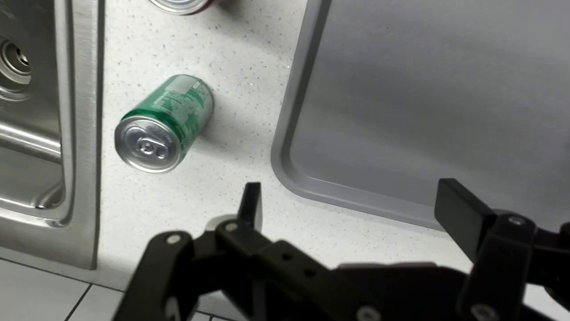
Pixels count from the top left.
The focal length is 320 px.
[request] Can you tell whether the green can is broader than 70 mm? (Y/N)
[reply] N
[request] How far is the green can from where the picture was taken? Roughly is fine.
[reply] 252 mm
